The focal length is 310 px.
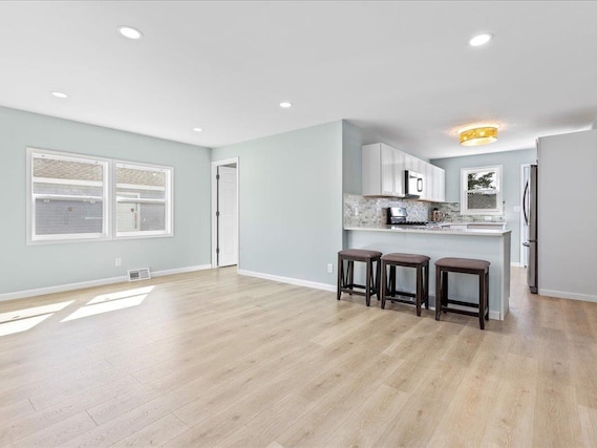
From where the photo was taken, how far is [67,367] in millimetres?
2253

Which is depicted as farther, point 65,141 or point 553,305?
point 65,141

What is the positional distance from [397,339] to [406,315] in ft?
2.46

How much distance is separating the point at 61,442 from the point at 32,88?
361cm

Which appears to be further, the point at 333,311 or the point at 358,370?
the point at 333,311

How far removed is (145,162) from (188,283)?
229 cm

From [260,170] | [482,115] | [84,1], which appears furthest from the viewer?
[260,170]

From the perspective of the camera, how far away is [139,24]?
222 cm

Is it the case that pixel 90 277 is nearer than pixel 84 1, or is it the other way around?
pixel 84 1

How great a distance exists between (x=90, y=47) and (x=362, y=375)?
333 cm

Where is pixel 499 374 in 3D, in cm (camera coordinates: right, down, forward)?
(141, 105, 216)

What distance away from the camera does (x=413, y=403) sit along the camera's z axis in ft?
6.01

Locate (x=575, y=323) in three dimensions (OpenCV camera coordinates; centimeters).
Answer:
(285, 103, 317)

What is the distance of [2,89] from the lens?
11.1 feet

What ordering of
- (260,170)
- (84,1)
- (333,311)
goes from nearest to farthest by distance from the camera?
(84,1), (333,311), (260,170)

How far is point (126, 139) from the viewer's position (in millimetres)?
5148

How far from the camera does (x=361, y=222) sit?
16.3 ft

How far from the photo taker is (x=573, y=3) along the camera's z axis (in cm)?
200

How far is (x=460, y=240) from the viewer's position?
3589mm

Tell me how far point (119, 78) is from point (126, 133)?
233 cm

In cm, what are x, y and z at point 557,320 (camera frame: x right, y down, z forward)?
(275, 102, 327)

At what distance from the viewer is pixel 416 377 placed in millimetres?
2126

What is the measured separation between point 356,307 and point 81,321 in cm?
303
